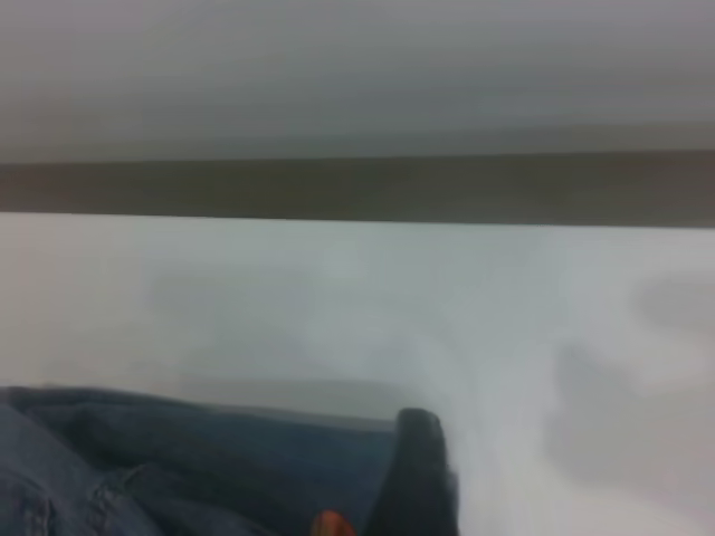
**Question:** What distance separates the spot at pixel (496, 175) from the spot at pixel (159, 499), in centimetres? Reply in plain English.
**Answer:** The spot at pixel (496, 175) and the spot at pixel (159, 499) are 26.2cm apart.

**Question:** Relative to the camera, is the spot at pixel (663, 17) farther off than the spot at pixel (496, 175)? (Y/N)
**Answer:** N.

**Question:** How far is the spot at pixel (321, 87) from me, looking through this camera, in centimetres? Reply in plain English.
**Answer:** The camera is separated from the spot at pixel (321, 87) by 39.7cm.

